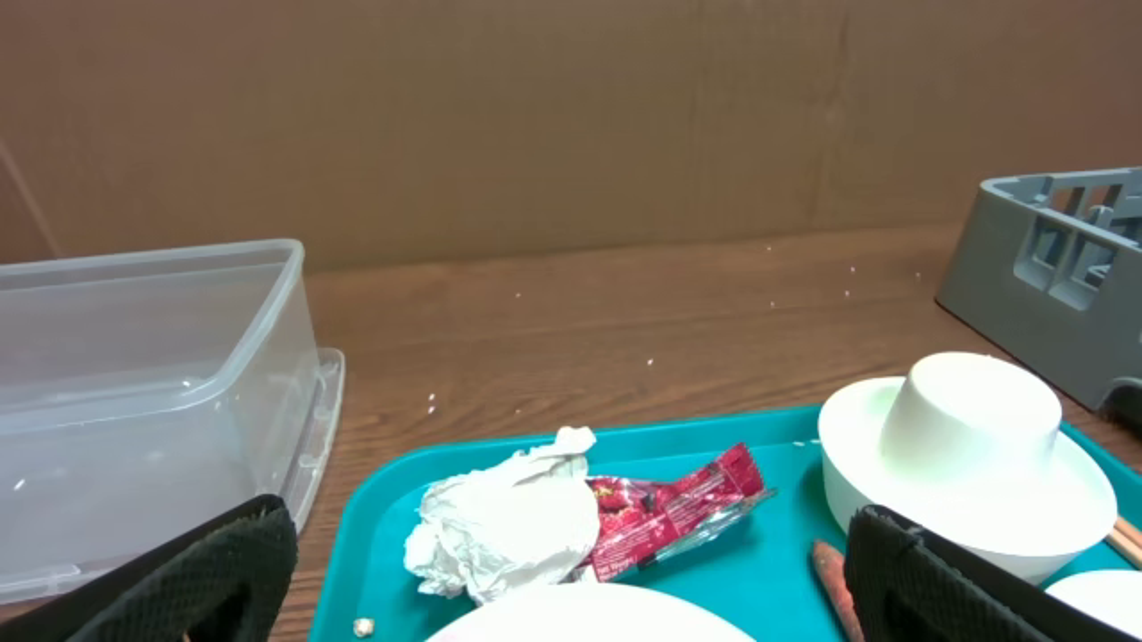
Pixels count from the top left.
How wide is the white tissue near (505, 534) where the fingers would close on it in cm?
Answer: 5.4 cm
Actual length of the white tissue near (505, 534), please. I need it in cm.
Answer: 8.9 cm
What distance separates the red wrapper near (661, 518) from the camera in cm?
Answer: 28.0 cm
